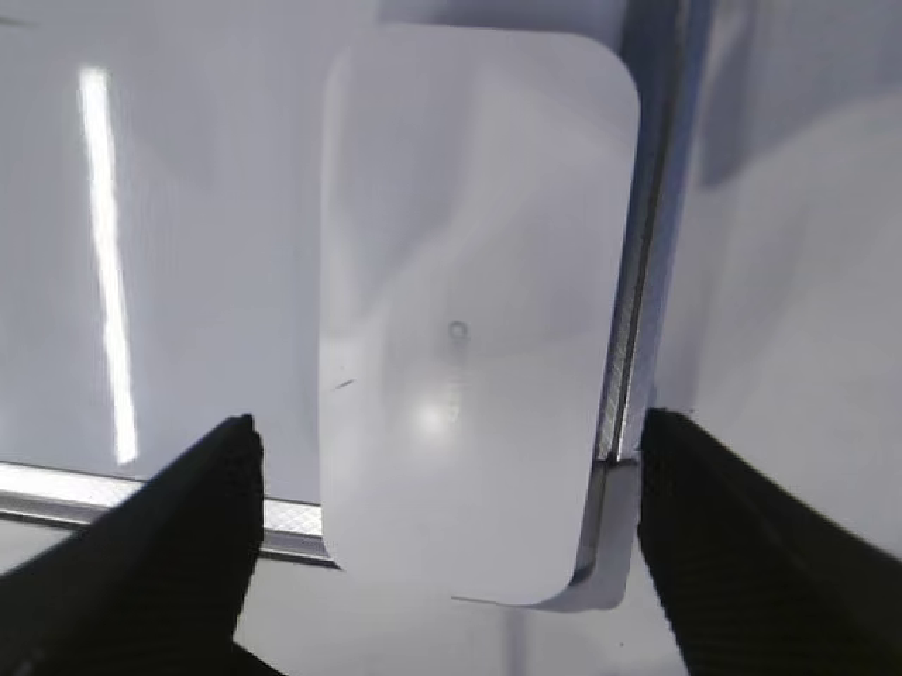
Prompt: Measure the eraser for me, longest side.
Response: 5.0 in

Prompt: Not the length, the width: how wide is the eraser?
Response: 2.4 in

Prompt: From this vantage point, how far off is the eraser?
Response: 5.5 in

